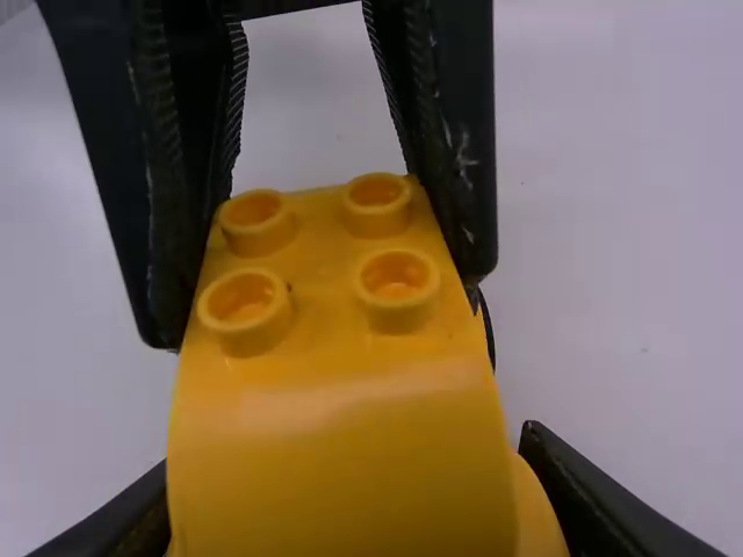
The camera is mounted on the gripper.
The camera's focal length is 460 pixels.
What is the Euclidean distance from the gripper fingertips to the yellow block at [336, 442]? Approximately 52 mm
